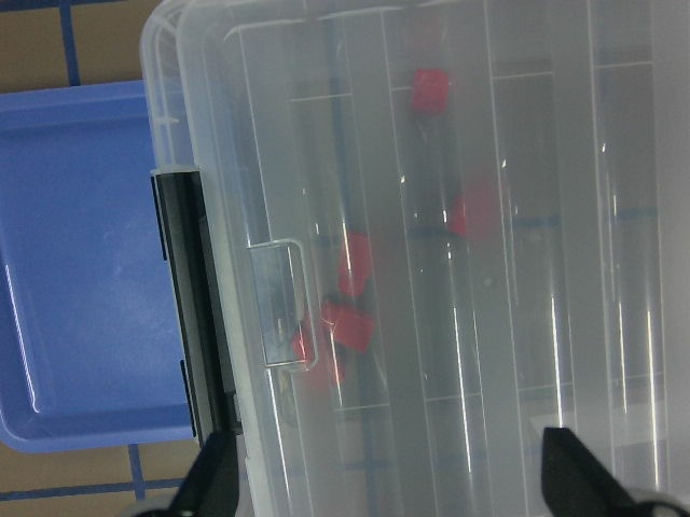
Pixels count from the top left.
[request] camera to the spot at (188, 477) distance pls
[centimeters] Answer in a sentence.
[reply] The spot at (188, 477) sits 11.9 centimeters from the camera.
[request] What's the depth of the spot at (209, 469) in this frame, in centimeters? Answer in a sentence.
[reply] From the viewpoint of this photo, the spot at (209, 469) is 12.3 centimeters away.
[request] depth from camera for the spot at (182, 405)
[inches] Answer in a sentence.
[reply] The distance from the camera to the spot at (182, 405) is 19.6 inches.
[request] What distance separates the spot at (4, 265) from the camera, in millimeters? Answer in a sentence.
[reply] The depth of the spot at (4, 265) is 473 millimeters.
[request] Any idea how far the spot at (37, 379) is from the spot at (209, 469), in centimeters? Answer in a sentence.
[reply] The distance separating the spot at (37, 379) and the spot at (209, 469) is roughly 46.6 centimeters.
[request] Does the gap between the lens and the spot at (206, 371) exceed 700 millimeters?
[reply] No
